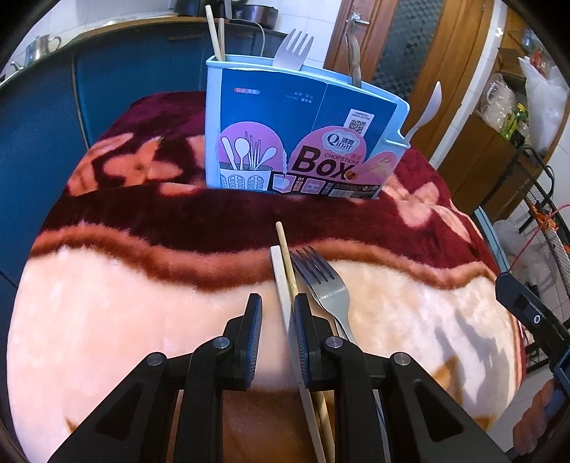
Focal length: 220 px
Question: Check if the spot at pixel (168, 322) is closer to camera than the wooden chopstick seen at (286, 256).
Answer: Yes.

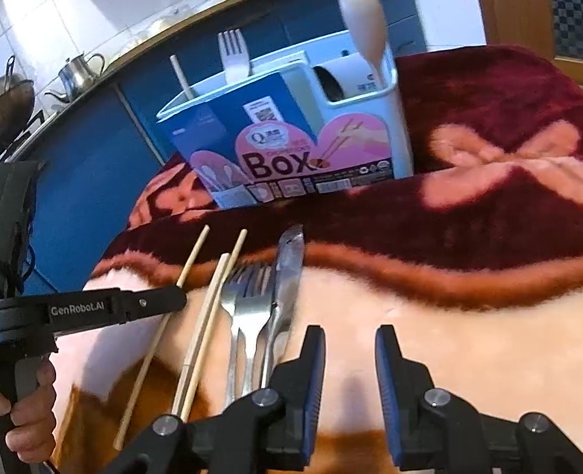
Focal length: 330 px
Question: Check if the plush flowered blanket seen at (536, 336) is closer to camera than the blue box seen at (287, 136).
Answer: Yes.

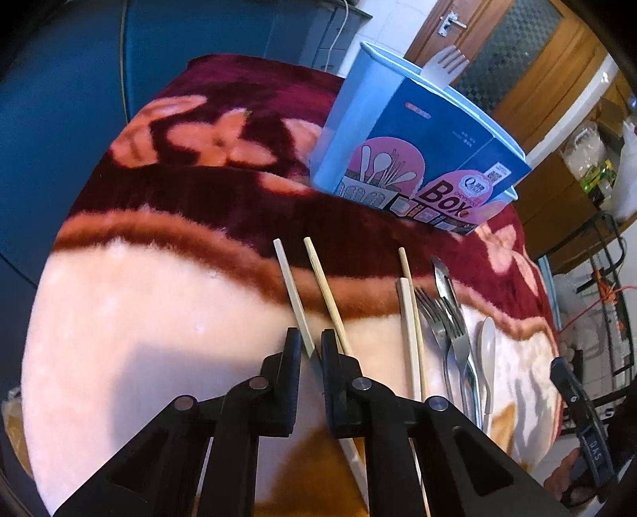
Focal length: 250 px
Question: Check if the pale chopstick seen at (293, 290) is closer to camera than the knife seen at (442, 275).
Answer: Yes.

